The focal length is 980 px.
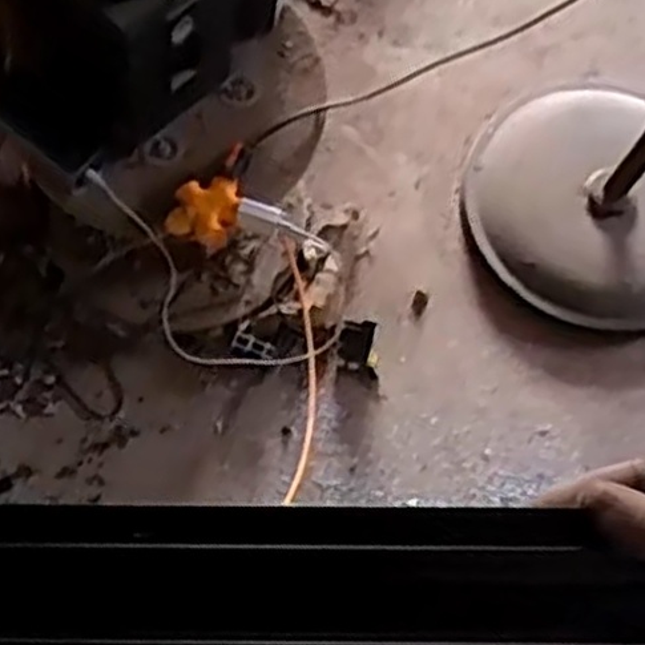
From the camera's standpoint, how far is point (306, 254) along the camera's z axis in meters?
1.454

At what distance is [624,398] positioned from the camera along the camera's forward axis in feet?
4.957

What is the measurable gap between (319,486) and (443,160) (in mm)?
565

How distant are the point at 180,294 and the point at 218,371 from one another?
12.8 cm

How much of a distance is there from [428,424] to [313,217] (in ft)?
1.190

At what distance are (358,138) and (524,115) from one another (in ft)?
0.842

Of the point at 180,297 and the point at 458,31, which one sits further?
the point at 458,31

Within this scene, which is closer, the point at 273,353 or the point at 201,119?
the point at 201,119

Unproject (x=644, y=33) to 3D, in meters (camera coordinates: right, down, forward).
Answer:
(0.521, -0.466, 1.760)

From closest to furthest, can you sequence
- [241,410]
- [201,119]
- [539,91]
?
1. [201,119]
2. [241,410]
3. [539,91]

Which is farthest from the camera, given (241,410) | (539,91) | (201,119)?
(539,91)

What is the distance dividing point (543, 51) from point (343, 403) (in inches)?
27.04

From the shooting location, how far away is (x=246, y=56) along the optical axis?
123.1cm

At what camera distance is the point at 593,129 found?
5.416 ft

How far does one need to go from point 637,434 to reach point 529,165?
439 mm

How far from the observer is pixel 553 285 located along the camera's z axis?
150.7 cm

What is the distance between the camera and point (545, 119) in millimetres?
1631

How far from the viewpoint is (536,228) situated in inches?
60.53

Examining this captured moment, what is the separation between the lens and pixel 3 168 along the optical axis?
1532 millimetres

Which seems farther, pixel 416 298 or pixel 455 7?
pixel 455 7

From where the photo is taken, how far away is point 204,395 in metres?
1.421

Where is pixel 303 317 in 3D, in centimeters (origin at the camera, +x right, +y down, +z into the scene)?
(-3.0, -0.5, 147.3)

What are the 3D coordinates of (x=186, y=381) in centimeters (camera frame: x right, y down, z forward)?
(-19.9, 8.6, 141.6)
